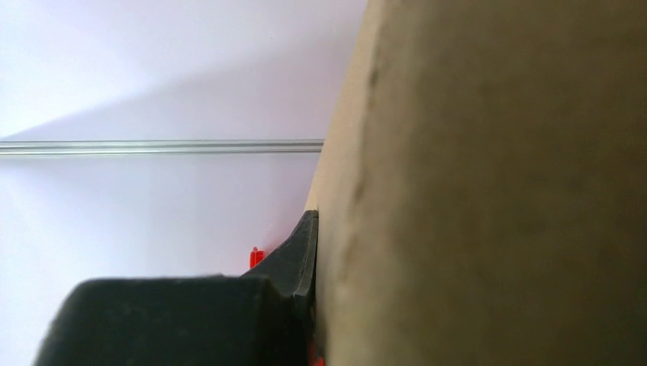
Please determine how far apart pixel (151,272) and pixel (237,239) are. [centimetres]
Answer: About 22.4 centimetres.
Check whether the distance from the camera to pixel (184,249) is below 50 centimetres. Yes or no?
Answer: No.
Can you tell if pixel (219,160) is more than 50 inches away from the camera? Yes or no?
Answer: No.
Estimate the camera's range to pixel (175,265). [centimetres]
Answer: About 82.4 centimetres.
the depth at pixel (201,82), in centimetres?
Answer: About 58.5 centimetres.
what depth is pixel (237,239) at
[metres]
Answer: About 0.857 metres.
